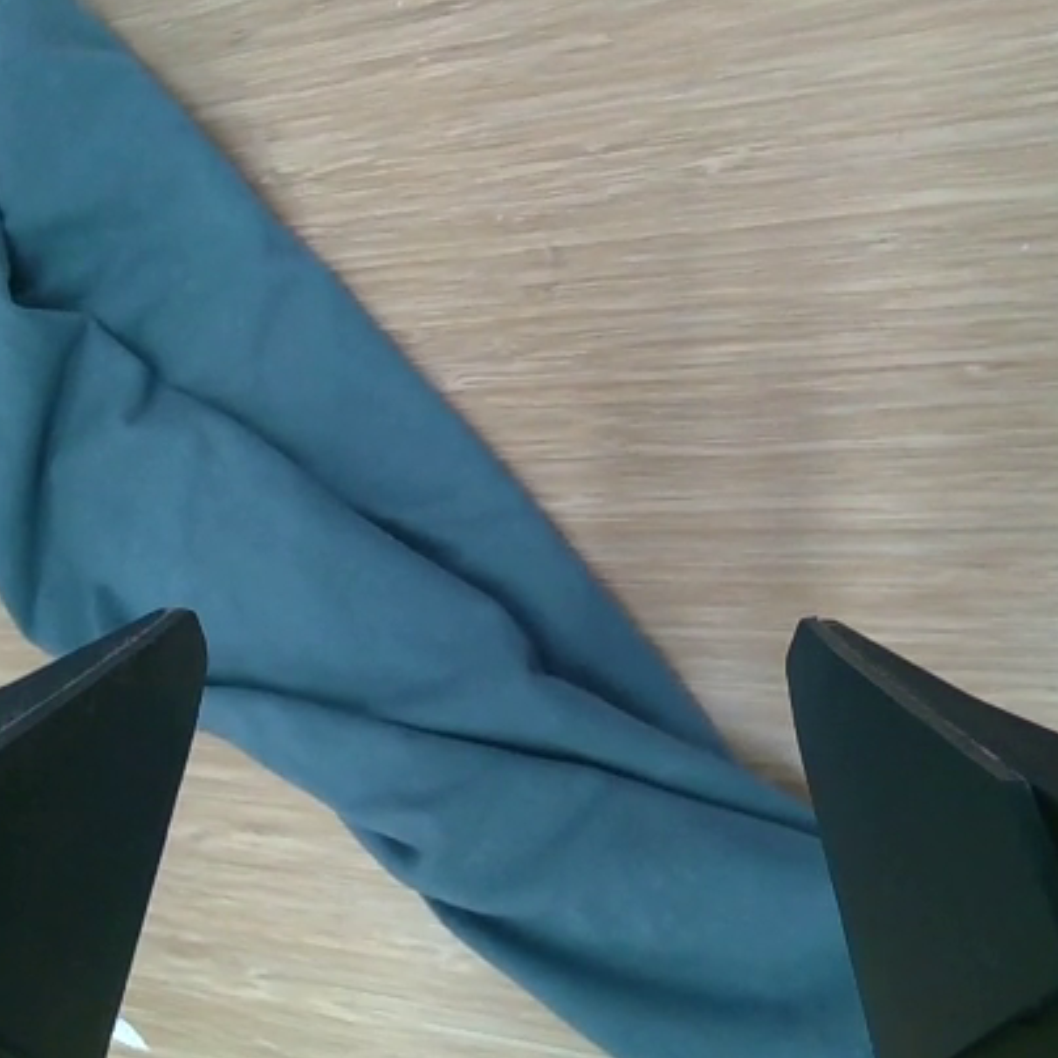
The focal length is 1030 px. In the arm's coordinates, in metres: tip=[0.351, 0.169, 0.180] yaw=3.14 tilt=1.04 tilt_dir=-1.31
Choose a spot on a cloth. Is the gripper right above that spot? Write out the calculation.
Cloth: pixel (64, 336)
Going straight down, the gripper lands at: (722, 636)
Gap right in the image: about -0.214 m
Gap up in the image: about 0.101 m
Image right, in the arm's axes = (cos(yaw), sin(yaw)) = (cos(3.14), sin(3.14)) = (-1.000, 0.002)
Image up, in the arm's axes = (-sin(yaw), cos(yaw)) = (-0.002, -1.000)
Move = gap right * image right + gap up * image up = -0.214 * (-1.000, 0.002) + 0.101 * (-0.002, -1.000) = (0.214, -0.101) m
Target = tip + move = (0.351, 0.169) + (0.214, -0.101) = (0.565, 0.068) m
Length of the move = sqrt(0.214^2 + (-0.101)^2) = 0.237 m
Lined up (within 0.02 m)? 0.237 >= 0.02, so no
